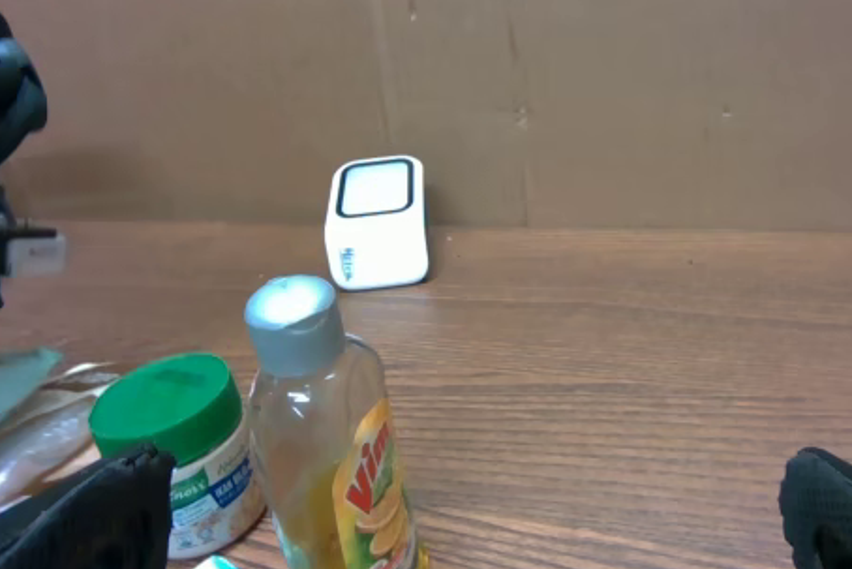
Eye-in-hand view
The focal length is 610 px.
Could you work out how far sideways the hand must move to line up with the jar at (169, 406)?
1) 15.5 centimetres to the right
2) 15.5 centimetres to the left
-> 2
Does reaching the bottle at (319, 421) mean moving the hand left or right?
1) left
2) right
-> 1
how far till the fingertips are even with the jar at (169, 406)
1) 16.0 centimetres
2) 29.6 centimetres
-> 1
